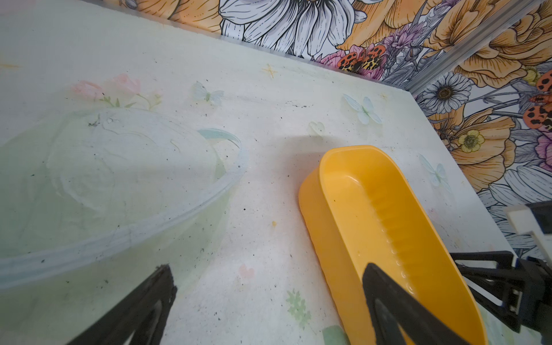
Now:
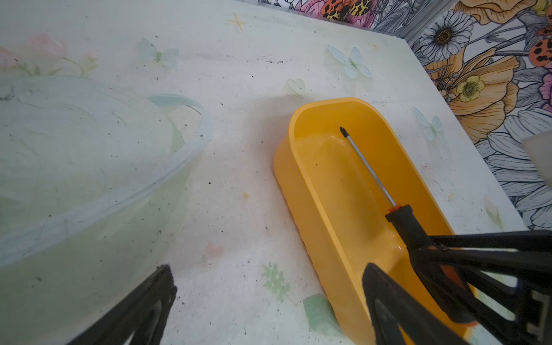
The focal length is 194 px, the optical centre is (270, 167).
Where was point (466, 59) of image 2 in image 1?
[466, 115]
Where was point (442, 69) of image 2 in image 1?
[444, 121]
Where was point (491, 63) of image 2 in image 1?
[489, 120]
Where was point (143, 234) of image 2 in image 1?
[189, 250]
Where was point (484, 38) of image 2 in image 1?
[481, 98]
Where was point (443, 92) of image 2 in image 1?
[446, 142]
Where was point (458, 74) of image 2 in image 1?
[459, 127]
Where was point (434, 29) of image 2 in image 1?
[436, 86]
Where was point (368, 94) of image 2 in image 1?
[378, 139]
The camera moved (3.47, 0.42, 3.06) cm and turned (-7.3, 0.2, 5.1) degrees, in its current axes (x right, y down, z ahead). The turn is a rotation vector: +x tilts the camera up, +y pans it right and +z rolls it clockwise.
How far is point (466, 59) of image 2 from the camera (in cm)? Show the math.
Same point in image 1: (466, 115)
Lens distortion: small, but non-square pixels can throw off triangulation
Estimated depth ~ 57.7 cm
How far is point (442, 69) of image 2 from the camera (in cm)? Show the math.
Same point in image 1: (444, 121)
Lens distortion: small, but non-square pixels can throw off triangulation
Estimated depth ~ 62.4 cm
